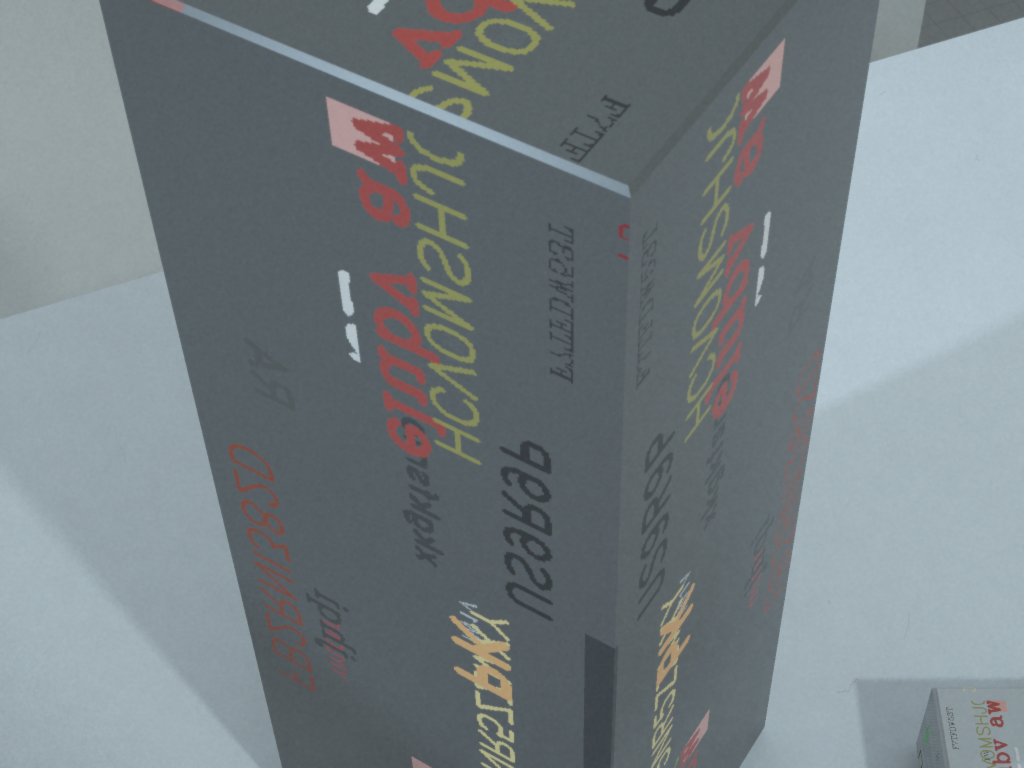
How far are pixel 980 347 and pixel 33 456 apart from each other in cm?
23.6

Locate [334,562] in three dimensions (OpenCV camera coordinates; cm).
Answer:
(-2.9, 2.9, 29.7)

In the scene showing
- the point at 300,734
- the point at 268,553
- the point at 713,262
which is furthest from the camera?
the point at 300,734

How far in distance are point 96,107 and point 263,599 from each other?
538mm

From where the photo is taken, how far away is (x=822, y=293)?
286 mm

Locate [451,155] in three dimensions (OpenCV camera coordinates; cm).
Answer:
(-0.7, -2.6, 21.0)

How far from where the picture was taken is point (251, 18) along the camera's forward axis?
0.218m

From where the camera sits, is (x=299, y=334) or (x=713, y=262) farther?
(x=299, y=334)

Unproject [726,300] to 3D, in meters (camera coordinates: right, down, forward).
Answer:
(0.028, -0.011, 0.243)

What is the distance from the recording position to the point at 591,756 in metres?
0.292

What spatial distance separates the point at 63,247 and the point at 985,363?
20.73 inches

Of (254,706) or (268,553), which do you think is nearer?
(268,553)

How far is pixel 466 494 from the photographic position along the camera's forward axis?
0.259 metres

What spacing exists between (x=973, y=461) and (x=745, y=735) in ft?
0.336

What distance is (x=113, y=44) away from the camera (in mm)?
233

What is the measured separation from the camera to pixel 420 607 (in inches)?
11.44

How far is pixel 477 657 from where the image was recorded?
0.291 m

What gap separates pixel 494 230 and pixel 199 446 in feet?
0.812

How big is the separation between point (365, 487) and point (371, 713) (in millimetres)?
71

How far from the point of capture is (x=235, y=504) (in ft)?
0.994

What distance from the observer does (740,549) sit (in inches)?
12.11

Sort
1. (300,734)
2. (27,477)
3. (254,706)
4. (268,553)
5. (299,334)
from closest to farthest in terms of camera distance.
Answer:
(299,334)
(268,553)
(300,734)
(254,706)
(27,477)
